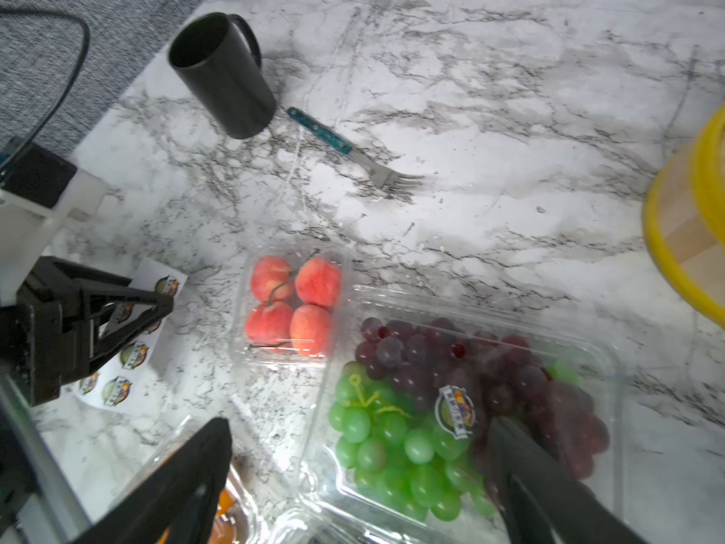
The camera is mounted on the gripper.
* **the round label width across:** 0.022 m.
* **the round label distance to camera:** 0.170 m.
